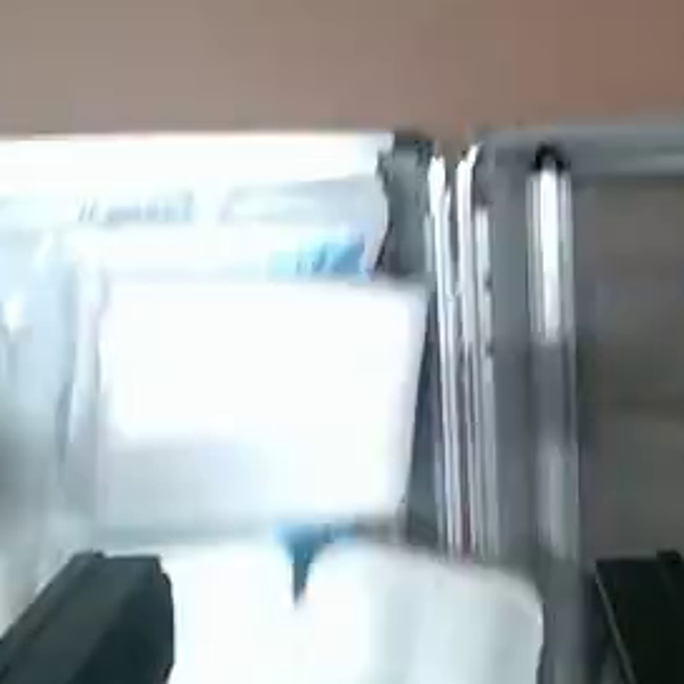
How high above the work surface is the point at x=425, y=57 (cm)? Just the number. 0.0
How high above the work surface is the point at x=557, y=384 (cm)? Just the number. 12.9
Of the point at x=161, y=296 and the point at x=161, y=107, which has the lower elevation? point at x=161, y=107
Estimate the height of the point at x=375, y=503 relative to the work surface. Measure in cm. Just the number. 10.2
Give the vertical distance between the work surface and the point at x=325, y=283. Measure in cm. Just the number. 10.0
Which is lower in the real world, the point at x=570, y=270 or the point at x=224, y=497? point at x=224, y=497
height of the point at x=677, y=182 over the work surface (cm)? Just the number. 17.6
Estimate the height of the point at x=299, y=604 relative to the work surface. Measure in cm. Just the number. 10.1
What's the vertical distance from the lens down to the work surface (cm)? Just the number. 38.4
